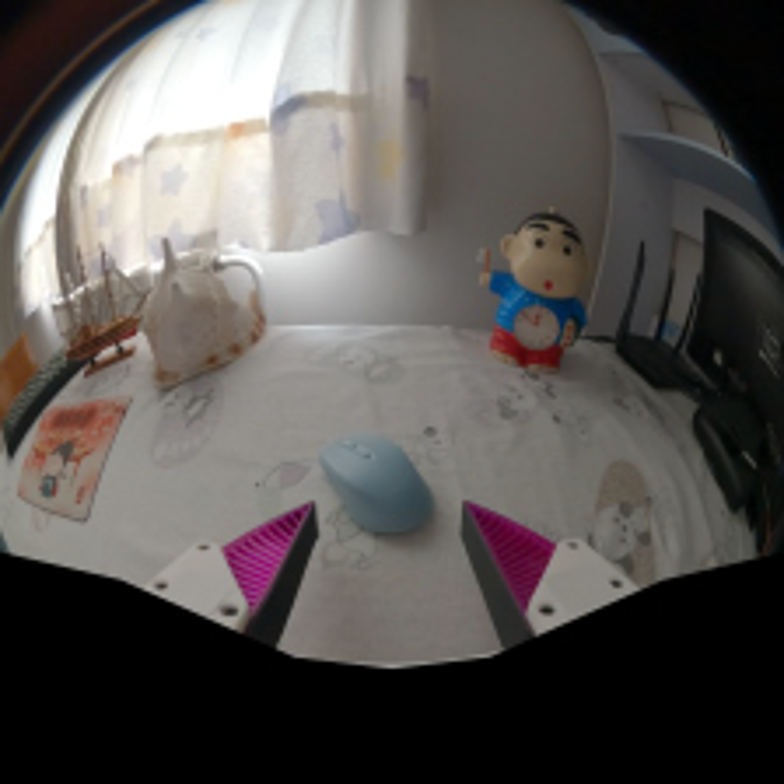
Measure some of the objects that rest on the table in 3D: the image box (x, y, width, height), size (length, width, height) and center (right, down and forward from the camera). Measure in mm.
- blue computer mouse: [318, 434, 116, 98], [86, 55, 35], [-13, 71, 225] mm

